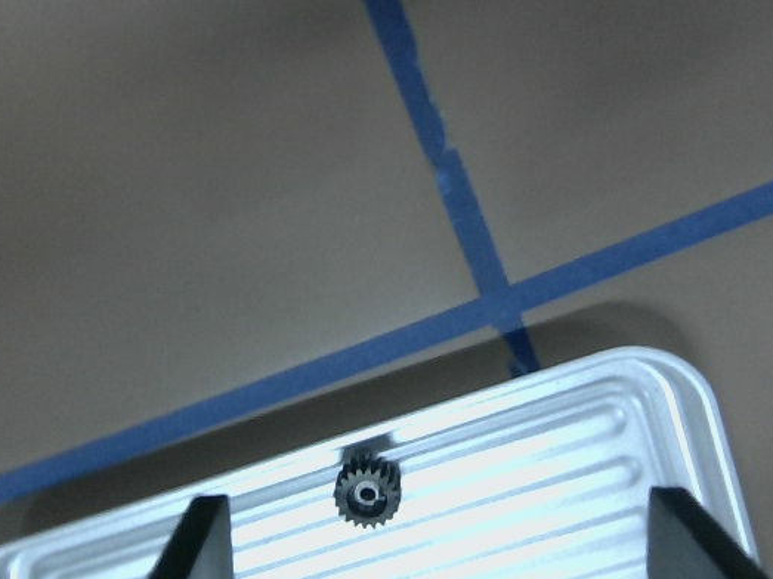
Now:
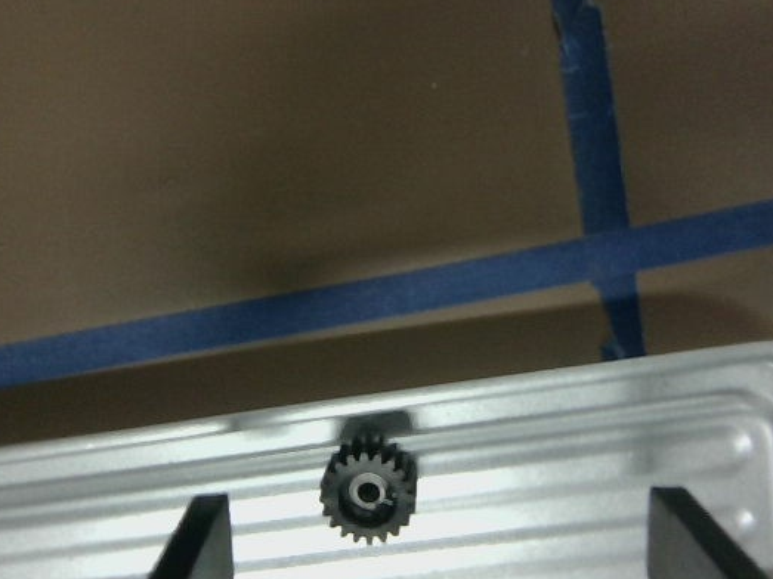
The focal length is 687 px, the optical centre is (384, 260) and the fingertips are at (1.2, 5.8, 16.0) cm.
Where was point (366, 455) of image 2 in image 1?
[360, 470]
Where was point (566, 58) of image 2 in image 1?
[442, 185]
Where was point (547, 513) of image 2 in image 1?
[496, 485]
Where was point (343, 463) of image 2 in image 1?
[346, 478]
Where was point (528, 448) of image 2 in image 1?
[473, 443]
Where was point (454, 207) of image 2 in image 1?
[388, 293]
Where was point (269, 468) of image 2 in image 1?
[297, 489]
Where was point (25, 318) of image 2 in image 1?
[110, 418]
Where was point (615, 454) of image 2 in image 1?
[534, 436]
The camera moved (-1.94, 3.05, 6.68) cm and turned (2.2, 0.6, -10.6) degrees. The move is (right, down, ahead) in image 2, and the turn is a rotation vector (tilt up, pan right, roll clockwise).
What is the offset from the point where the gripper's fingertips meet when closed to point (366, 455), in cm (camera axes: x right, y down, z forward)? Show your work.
Same point in image 1: (360, 470)
Lens distortion: small
With the camera's turn undone = (360, 470) rotated by (-2.2, -0.6, 10.6) degrees = (311, 490)
Parallax in x = 311 - 366 = -55 px
Pixels from centre = 311 - 384 = -73 px
Depth = (focal length × move right - pixels from centre × move ahead) / parallax = (687 × (-1.94) - (-73) × 6.68) / (-55) = (-1332.78 - (-487.64)) / (-55) = -845.14 / (-55) = 15.4 cm
Right of the camera = (x - centre x) × depth / focal length = (366 - 384) × 15.4 / 687 = -0.4 cm
Down from the camera = (y - centre y) × depth / focal length = (455 - 260) × 15.4 / 687 = 4.4 cm
From the fingertips = (right, down, depth) - fingertips = (-0.4, 4.4, 15.4) - (1.2, 5.8, 16.0) = (-1.6, -1.4, -0.6) cm
Between the fingers? maybe
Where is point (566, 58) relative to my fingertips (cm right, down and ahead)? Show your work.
Same point in image 1: (442, 185)
Lens distortion: small
With the camera's turn undone = (442, 185) rotated by (-2.2, -0.6, 10.6) degrees = (445, 223)
Parallax in y = 223 - 58 = 165 px
Pixels from centre = 223 - 260 = -37 px
Depth = (focal length × move down - pixels from centre × move ahead) / parallax = (687 × 3.05 - (-37) × 6.68) / 165 = (2095.35 - (-247.16)) / 165 = 2342.51 / 165 = 14.2 cm
Right of the camera = (x - centre x) × depth / focal length = (566 - 384) × 14.2 / 687 = 3.8 cm
Down from the camera = (y - centre y) × depth / focal length = (58 - 260) × 14.2 / 687 = -4.2 cm
From the fingertips = (right, down, depth) - fingertips = (3.8, -4.2, 14.2) - (1.2, 5.8, 16.0) = (2.6, -10.0, -1.8) cm
Between the fingers? no
